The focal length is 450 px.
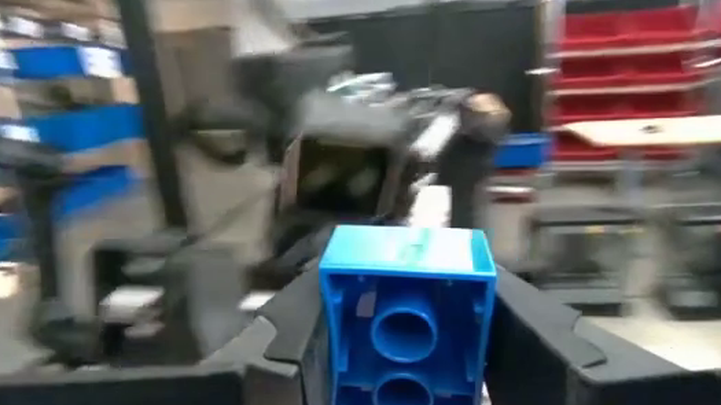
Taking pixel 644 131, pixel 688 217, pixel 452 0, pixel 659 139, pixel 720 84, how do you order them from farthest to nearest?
pixel 452 0
pixel 720 84
pixel 644 131
pixel 659 139
pixel 688 217

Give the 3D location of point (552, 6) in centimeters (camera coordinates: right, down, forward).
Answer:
(172.8, -176.4, 393.5)

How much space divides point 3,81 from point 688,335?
4.268m

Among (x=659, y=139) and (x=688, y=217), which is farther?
(x=659, y=139)

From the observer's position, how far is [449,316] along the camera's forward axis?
85 millimetres

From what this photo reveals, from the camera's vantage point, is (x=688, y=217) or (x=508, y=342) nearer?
(x=508, y=342)

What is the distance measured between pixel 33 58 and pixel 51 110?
414 millimetres

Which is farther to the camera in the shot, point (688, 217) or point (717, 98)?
point (717, 98)

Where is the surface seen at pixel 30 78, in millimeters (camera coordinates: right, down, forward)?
(-2251, -844, 3016)

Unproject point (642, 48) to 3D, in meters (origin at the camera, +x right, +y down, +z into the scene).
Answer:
(2.393, -1.307, 3.707)

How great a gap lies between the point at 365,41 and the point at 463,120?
4.393m

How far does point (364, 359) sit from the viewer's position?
87mm

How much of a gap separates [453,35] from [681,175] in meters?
2.354

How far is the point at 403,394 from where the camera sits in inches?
3.58

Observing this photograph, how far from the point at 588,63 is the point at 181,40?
412.9cm

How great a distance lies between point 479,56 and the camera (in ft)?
14.096

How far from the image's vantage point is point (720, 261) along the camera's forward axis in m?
2.062

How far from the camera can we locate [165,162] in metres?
0.548

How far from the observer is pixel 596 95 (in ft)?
12.790

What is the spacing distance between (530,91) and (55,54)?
3.960 m

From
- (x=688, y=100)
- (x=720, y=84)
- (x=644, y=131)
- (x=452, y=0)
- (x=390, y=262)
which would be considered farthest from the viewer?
(x=452, y=0)

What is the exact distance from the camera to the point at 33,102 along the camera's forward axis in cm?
319.3

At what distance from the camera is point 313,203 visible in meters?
0.207
